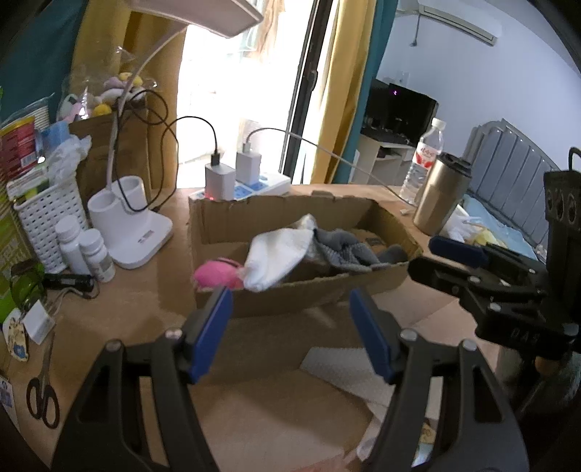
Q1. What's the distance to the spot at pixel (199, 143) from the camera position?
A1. around 174.0 centimeters

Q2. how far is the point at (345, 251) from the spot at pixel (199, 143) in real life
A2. around 191.2 centimeters

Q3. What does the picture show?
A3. A cluttered wooden table by a window holds an open cardboard box of cloth-like items, with a lamp, scissors and bottles around it and black gripper parts in front.

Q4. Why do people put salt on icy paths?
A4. Salt lowers the freezing point of water, so the ice melts.

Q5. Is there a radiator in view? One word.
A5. Yes

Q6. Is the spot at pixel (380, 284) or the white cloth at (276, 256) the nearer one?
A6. the white cloth at (276, 256)

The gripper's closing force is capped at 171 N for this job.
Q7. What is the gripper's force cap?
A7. The closing force is capped at 171 N.

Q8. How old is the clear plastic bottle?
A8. Can't tell from a photo.

